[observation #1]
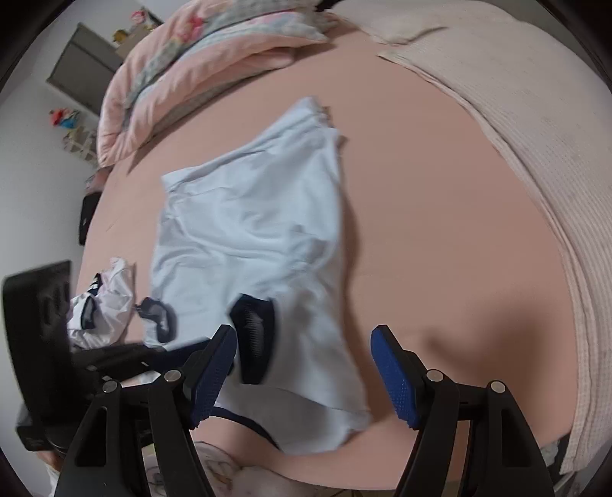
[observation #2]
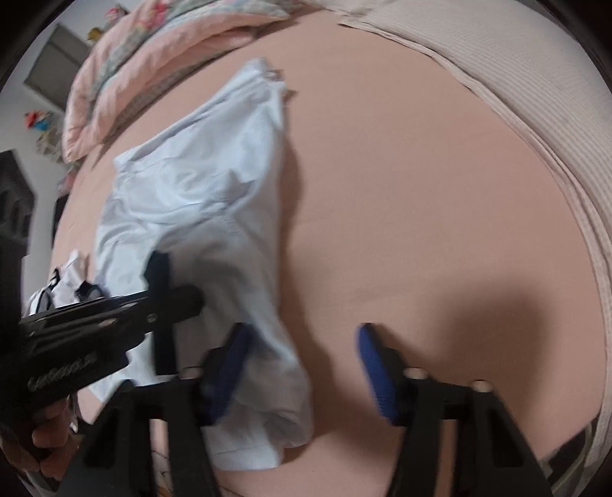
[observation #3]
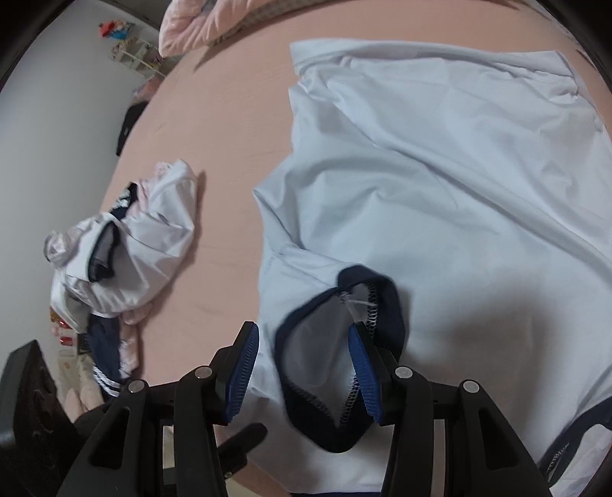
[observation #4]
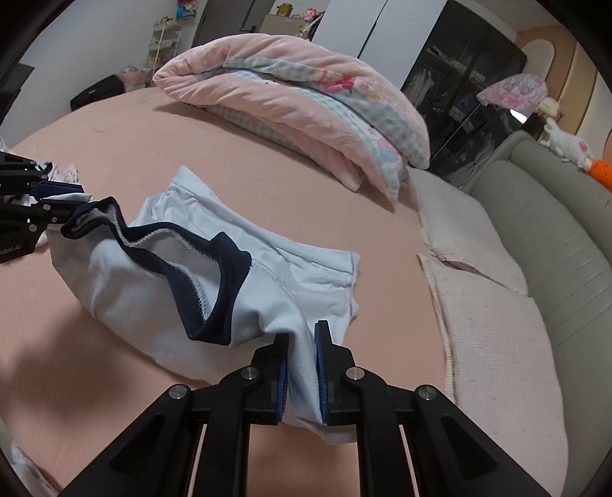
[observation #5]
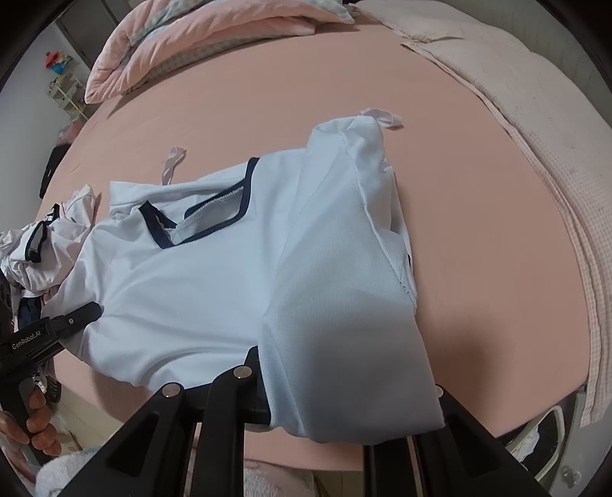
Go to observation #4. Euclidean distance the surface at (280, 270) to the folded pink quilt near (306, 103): 44 cm.
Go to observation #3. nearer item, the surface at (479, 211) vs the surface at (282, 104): The surface at (479, 211).
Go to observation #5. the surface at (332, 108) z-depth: 22 cm.
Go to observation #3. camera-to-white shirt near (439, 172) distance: 13 cm.
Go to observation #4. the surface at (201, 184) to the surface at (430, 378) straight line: 47 cm.
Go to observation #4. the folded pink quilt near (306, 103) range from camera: 48 cm.
